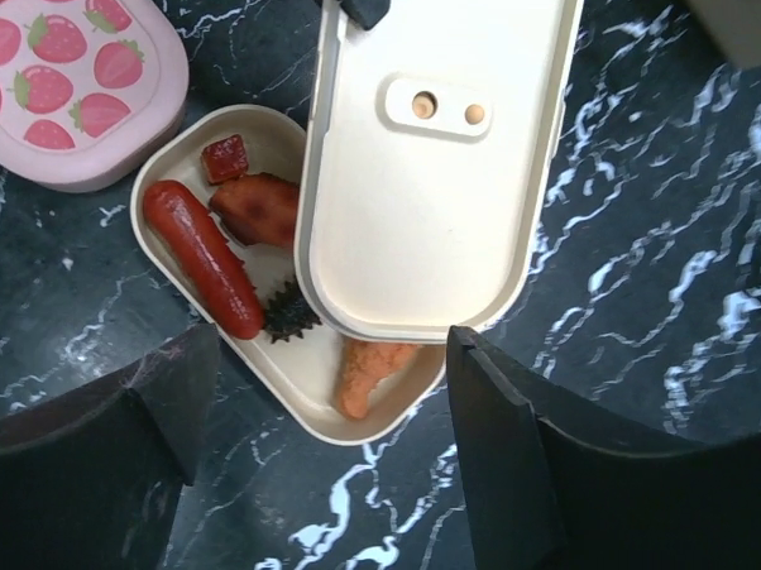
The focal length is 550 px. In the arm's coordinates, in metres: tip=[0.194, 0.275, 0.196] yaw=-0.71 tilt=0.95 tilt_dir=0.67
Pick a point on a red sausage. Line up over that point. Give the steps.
Red sausage: pixel (176, 212)
Going straight down, the gripper lands at: (268, 318)
Offset right in the picture ~ -0.048 m
Offset up in the picture ~ 0.055 m
Picture right, in the arm's axes = (cos(yaw), sin(yaw)) = (cos(-0.71), sin(-0.71)) = (0.758, -0.652)
Picture up, in the arm's axes = (-sin(yaw), cos(yaw)) = (0.652, 0.758)
Move = offset right * picture right + offset up * picture up = -0.048 * (0.758, -0.652) + 0.055 * (0.652, 0.758) = (-0.001, 0.073) m
Goal = tip + move = (0.194, 0.275) + (-0.001, 0.073) = (0.193, 0.348) m
Length of the move = sqrt((-0.001)**2 + 0.073**2) = 0.073 m
Lined up before moving (within 0.02 m)? 0.073 >= 0.02, so no
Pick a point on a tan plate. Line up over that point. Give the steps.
Tan plate: pixel (295, 367)
Going straight down, the gripper lands at: (268, 318)
Offset right in the picture ~ 0.018 m
Offset up in the picture ~ -0.030 m
Picture right, in the arm's axes = (cos(yaw), sin(yaw)) = (cos(-0.71), sin(-0.71)) = (0.758, -0.652)
Picture up, in the arm's axes = (-sin(yaw), cos(yaw)) = (0.652, 0.758)
Move = offset right * picture right + offset up * picture up = 0.018 * (0.758, -0.652) + (-0.030) * (0.652, 0.758) = (-0.006, -0.034) m
Goal = tip + move = (0.194, 0.275) + (-0.006, -0.034) = (0.188, 0.241) m
Length of the move = sqrt((-0.006)**2 + (-0.034)**2) = 0.035 m
Lined up before moving (within 0.02 m)? 0.035 >= 0.02, so no
